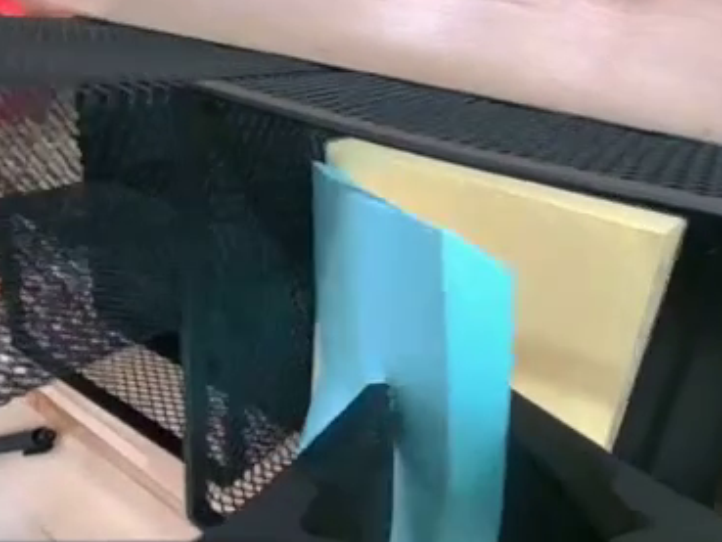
1. From where this photo was taken, how far away is point (552,126)?
1. 5.9 cm
2. 20.7 cm
3. 38.8 cm
4. 11.1 cm
4
2. From where this photo was taken, how far away is point (621,85)?
1. 12.0 cm
2. 24.5 cm
3. 5.8 cm
4. 2.8 cm
1
3. From where this photo was taken, how far away is point (423,286)?
1. 18.7 cm
2. 8.8 cm
2
